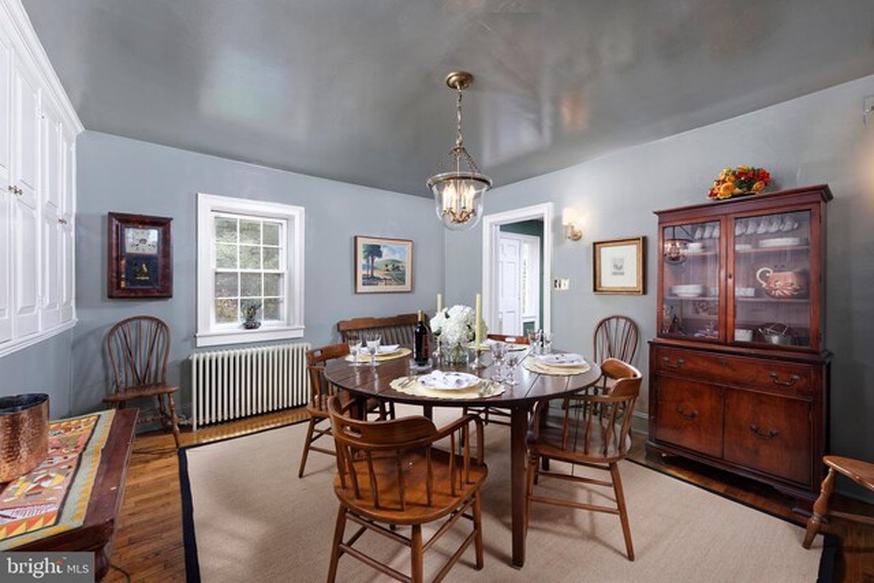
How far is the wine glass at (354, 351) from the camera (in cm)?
246.5
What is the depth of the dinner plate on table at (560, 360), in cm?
233.2
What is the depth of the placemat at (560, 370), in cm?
216.2
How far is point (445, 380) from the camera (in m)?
1.850
